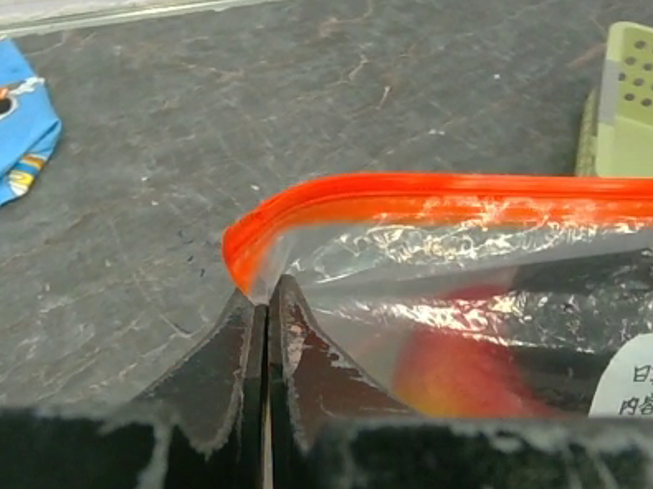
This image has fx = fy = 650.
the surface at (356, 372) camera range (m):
0.09
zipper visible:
1
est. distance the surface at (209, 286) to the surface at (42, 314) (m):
0.10
